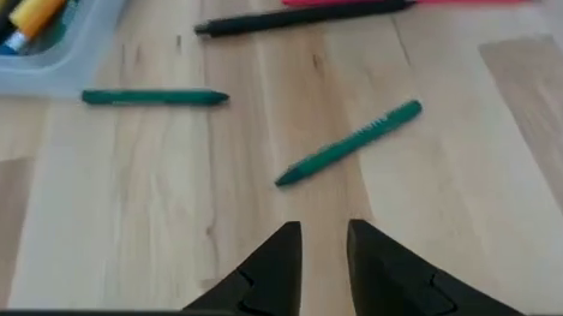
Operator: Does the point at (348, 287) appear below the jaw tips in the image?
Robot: yes
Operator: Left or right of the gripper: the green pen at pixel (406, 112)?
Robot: right
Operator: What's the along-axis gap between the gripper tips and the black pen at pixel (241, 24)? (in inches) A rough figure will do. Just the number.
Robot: 7
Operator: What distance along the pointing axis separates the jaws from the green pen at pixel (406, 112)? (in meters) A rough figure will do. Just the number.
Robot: 0.11
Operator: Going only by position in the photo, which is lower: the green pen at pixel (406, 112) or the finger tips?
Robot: the finger tips
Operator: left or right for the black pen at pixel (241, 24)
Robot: left
